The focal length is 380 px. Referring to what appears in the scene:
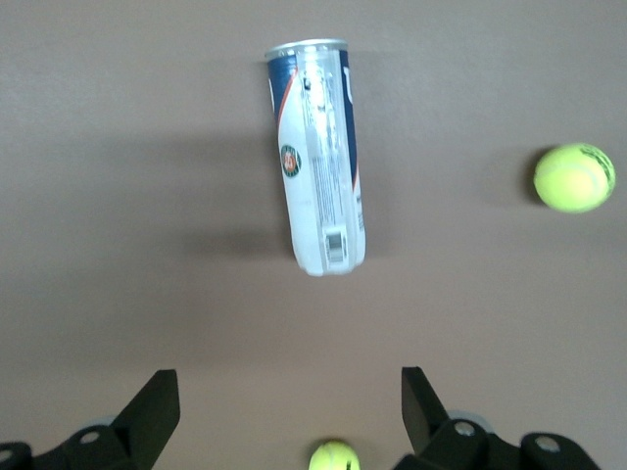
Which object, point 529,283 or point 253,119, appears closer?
point 253,119

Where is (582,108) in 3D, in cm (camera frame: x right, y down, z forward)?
(27.2, -13.1, 38.4)

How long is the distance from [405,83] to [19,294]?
50.6 centimetres

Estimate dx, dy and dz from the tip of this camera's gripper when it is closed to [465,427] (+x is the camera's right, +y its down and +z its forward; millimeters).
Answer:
(52, -7, -60)

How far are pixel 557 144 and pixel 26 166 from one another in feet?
1.866

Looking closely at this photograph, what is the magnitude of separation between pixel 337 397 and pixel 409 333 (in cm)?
12.9

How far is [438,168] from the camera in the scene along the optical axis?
1.326ft

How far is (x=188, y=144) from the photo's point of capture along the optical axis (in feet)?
1.308

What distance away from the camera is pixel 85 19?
364 mm

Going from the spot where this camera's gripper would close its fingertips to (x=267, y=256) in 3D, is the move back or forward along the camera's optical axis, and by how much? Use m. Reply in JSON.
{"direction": "forward", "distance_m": 0.272}

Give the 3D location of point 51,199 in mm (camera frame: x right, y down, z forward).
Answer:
(-294, -42, 418)

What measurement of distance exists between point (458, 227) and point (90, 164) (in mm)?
408

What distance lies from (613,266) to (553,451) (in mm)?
448

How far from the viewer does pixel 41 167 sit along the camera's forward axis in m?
0.408

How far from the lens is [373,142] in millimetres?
397

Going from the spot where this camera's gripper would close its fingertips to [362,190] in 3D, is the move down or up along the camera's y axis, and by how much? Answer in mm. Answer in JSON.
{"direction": "up", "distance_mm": 110}

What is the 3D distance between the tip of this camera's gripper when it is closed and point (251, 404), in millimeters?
379

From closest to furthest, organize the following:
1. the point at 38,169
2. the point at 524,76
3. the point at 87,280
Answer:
1. the point at 524,76
2. the point at 38,169
3. the point at 87,280

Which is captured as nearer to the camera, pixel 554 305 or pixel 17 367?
pixel 554 305

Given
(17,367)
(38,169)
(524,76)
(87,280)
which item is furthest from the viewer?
(17,367)

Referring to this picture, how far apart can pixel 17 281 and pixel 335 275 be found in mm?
379

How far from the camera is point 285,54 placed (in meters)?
0.308

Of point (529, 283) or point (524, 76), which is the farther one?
point (529, 283)

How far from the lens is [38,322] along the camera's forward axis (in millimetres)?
464

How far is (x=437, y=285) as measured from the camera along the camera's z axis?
0.445m

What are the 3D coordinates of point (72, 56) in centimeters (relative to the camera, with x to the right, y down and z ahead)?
(-24.2, -18.0, 37.4)

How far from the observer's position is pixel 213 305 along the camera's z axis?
455 millimetres
